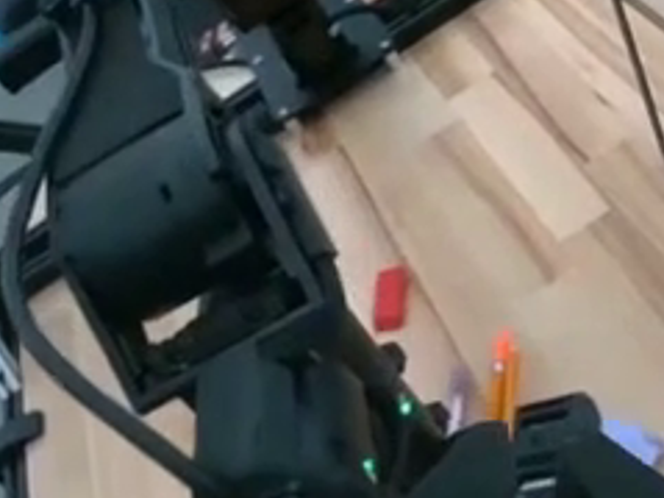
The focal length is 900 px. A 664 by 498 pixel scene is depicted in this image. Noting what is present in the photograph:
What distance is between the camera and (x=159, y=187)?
308 millimetres

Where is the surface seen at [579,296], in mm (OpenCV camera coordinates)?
(156, 30, 551)

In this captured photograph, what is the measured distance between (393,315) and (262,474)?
1.173 feet

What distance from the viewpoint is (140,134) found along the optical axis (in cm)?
32.1

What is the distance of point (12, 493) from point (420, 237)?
1.186ft

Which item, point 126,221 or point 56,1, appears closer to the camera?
point 126,221

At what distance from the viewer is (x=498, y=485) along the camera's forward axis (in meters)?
0.09

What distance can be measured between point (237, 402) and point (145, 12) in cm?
16.2

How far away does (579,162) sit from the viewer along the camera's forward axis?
2.058 ft

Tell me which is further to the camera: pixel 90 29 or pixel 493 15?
pixel 493 15

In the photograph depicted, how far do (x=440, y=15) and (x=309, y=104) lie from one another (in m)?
0.14

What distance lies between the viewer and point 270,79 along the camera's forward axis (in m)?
0.87

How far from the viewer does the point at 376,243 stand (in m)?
0.68

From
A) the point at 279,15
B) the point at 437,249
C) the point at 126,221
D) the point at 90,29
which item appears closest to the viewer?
the point at 126,221

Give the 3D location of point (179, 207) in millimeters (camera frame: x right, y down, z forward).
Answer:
(-48, -13, 306)

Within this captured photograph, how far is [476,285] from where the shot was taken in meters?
0.60

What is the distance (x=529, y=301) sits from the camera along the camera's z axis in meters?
0.57

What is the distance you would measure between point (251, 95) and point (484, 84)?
236mm

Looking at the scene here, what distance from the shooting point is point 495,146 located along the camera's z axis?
684mm

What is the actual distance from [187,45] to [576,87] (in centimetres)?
40.8

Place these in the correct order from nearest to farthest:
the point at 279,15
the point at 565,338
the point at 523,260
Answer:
the point at 565,338 < the point at 523,260 < the point at 279,15

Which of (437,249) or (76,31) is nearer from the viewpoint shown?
(76,31)

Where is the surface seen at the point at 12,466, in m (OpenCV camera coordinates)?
(-0.242, 0.169, 0.725)
